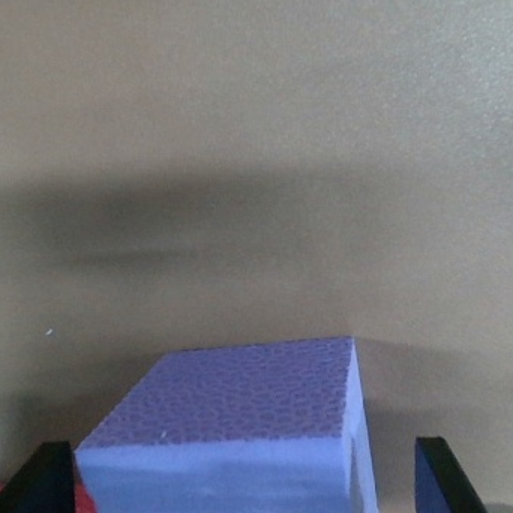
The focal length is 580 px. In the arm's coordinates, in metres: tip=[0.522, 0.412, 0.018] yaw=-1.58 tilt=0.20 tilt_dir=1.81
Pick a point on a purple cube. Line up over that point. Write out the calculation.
Purple cube: at (234, 393)
Going straight down, the gripper lands at: (244, 449)
Offset right in the image ≈ 0.002 m
Offset up in the image ≈ 0.023 m
Image right, in the arm's axes = (cos(yaw), sin(yaw)) = (cos(-1.58), sin(-1.58)) = (-0.009, -1.000)
Image up, in the arm's axes = (-sin(yaw), cos(yaw)) = (1.000, -0.009)
Move = offset right * image right + offset up * image up = 0.002 * (-0.009, -1.000) + 0.023 * (1.000, -0.009) = (0.023, -0.002) m
Target = tip + move = (0.522, 0.412) + (0.023, -0.002) = (0.545, 0.410) m
Length of the move = sqrt(0.023^2 + (-0.002)^2) = 0.023 m
Lined up before the move (within 0.02 m)? 0.023 >= 0.02, so no
